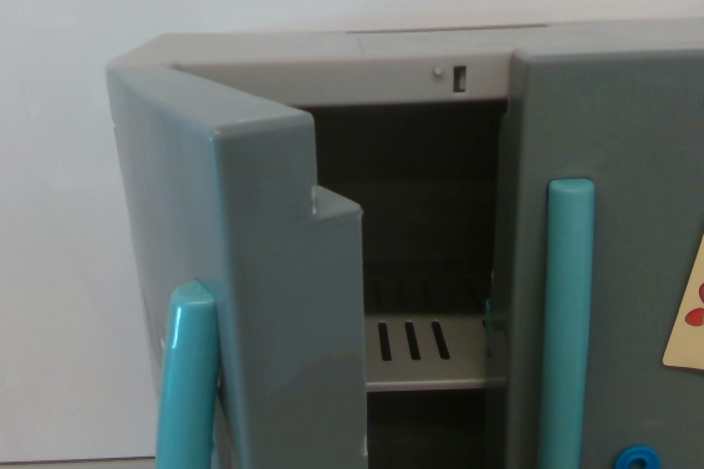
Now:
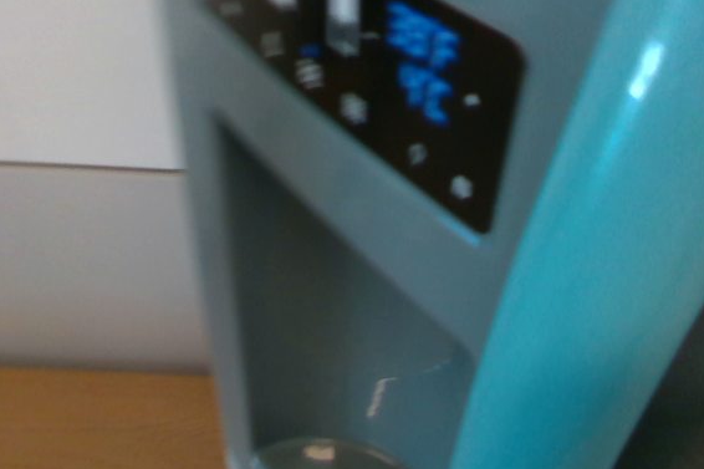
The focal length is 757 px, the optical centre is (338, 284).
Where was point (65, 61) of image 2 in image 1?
[65, 387]
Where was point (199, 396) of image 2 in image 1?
out of view
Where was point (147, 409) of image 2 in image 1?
out of view
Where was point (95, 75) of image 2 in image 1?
[85, 394]
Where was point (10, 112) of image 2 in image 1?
[23, 425]
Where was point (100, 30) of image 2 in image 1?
[90, 365]
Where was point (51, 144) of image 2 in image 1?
[50, 446]
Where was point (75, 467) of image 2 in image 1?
out of view
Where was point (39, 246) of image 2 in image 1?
out of view
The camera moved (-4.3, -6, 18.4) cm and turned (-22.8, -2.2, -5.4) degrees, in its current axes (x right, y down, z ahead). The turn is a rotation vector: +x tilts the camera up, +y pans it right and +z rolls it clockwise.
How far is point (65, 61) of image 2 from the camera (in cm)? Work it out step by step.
Match in image 1: (65, 387)
Lens distortion: small
Without the rotation = (65, 387) rotated by (22.8, 2.2, 5.4) degrees = (95, 56)
Disparity in x = 95 - 65 = 30 px
Pixels from centre = 95 - 338 = -243 px
Depth = (focal length * move right - pixels from centre * move ahead) / disparity = (757 * (-4.3) - (-243) * 18.4) / 30 = (-3255.1 - (-4471.2)) / 30 = 1216.1 / 30 = 40.5 cm
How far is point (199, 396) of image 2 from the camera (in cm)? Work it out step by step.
Match in image 1: out of view, so can't triangulate
Estimated depth ≈ 56.7 cm
